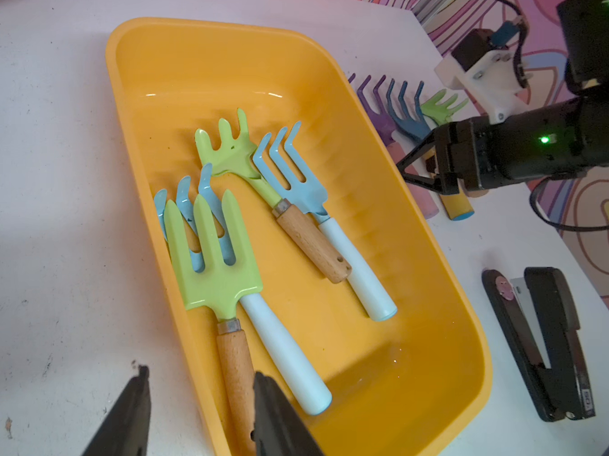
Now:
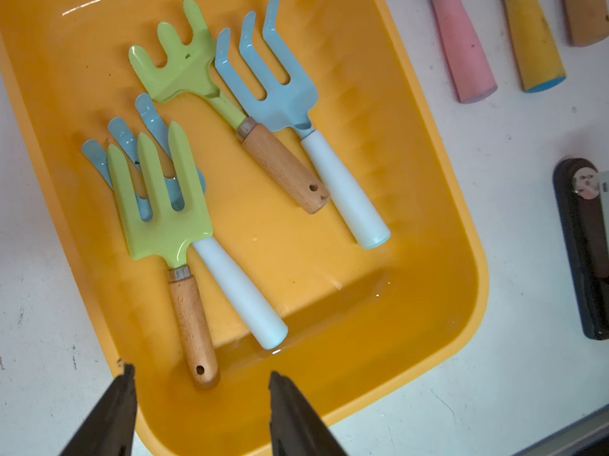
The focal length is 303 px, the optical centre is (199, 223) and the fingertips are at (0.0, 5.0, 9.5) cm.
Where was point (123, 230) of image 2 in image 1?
[177, 278]
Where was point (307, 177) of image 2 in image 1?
[333, 250]
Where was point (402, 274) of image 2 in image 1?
[408, 347]
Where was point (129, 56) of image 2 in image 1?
[195, 135]
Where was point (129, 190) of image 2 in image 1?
[183, 242]
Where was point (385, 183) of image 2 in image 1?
[385, 266]
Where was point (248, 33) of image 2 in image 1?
[276, 142]
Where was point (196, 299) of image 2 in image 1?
[248, 353]
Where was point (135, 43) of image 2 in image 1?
[198, 128]
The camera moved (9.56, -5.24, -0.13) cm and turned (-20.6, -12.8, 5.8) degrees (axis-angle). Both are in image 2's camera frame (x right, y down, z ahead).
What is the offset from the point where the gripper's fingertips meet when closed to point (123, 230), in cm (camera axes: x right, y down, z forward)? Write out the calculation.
In image 1: (177, 278)
Lens distortion: small
Without the rotation = (177, 278) rotated by (20.6, 12.8, -5.8) degrees = (246, 166)
Shift in x = 246 − 123 = 123 px
Pixels from centre = 246 − 199 = 47 px
Depth = (focal length × move right − pixels from centre × move ahead) ÷ shift = (303 × 9.56 − 47 × (-0.13)) ÷ 123 = (2896.68 − (-6.11)) ÷ 123 = 2902.79 ÷ 123 = 23.6 cm
Right of the camera = (x − centre x) × depth ÷ focal length = (123 − 199) × 23.6 ÷ 303 = -5.9 cm
Down from the camera = (y − centre y) × depth ÷ focal length = (230 − 223) × 23.6 ÷ 303 = 0.5 cm
From the fingertips = (right, down, depth) − fingertips = (-5.9, 0.5, 23.6) − (0.0, 5.0, 9.5) = (-5.9, -4.5, 14.1) cm
Between the fingers? no
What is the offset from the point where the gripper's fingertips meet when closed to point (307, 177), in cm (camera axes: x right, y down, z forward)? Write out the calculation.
In image 1: (333, 250)
Lens distortion: small
Without the rotation = (333, 250) rotated by (20.6, 12.8, -5.8) degrees = (430, 114)
Shift in x = 430 − 307 = 123 px
Pixels from centre = 430 − 199 = 231 px
Depth = (focal length × move right − pixels from centre × move ahead) ÷ shift = (303 × 9.56 − 231 × (-0.13)) ÷ 123 = (2896.68 − (-30.03)) ÷ 123 = 2926.71 ÷ 123 = 23.8 cm
Right of the camera ≈ 8.5 cm
Down from the camera ≈ -3.4 cm
From the fingertips = (right, down, depth) − fingertips = (8.5, -3.4, 23.8) − (0.0, 5.0, 9.5) = (8.5, -8.4, 14.3) cm
Between the fingers? no
